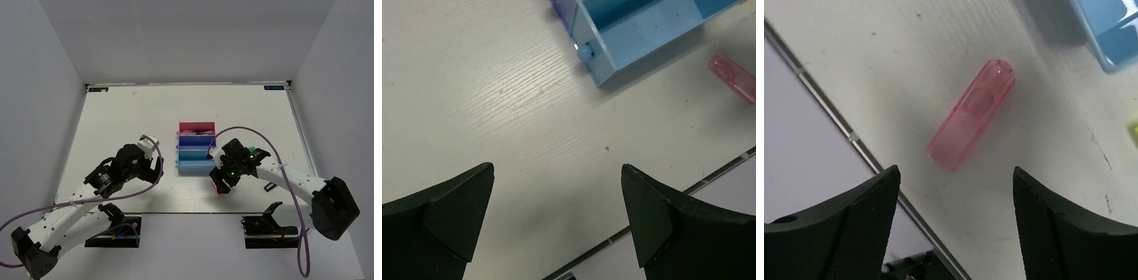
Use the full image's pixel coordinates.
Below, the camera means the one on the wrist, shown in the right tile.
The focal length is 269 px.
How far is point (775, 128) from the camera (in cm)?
23.3
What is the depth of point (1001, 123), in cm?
17.9
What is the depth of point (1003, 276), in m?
0.243
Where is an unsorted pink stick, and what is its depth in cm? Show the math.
Location: (972, 114)
Opposite edges: (957, 103), (988, 123)
Apparent span = √((988 - 957)² + (123 - 103)²) = 37 px
True span ≈ 2.5 cm
Distance = focal length · true span / apparent span = 269 · 2.5 / 37 = 18.2 cm
